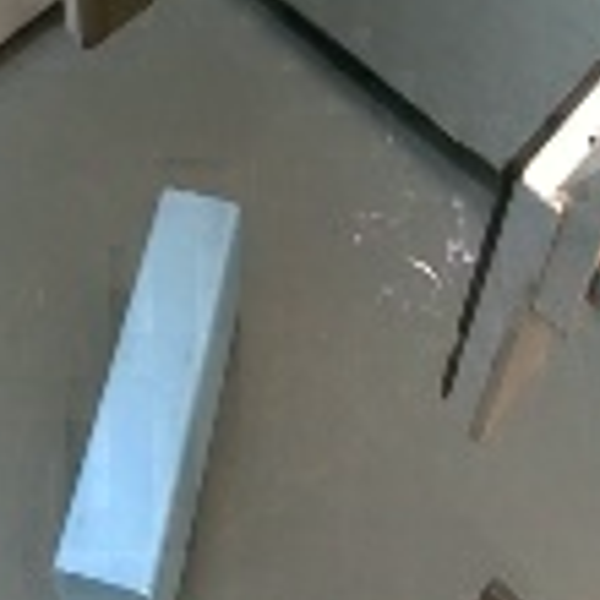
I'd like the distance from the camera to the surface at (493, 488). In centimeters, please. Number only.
26.9
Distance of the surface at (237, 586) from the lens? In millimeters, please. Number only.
246
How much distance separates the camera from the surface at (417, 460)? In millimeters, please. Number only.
272
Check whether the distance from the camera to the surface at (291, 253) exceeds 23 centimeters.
Yes
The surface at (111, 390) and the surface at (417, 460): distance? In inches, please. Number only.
3.9
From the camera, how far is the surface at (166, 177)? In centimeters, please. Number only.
32.3
